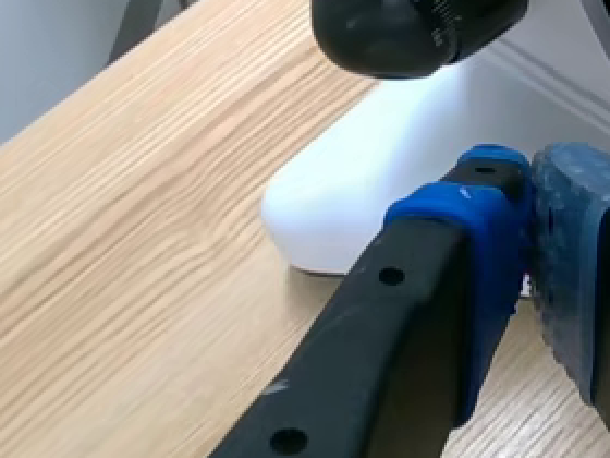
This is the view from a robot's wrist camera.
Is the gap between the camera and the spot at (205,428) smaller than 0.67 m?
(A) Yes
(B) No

A

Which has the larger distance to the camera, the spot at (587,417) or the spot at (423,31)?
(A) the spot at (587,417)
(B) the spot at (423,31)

A

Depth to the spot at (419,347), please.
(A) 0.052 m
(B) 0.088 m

B

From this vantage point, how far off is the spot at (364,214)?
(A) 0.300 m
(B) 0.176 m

A

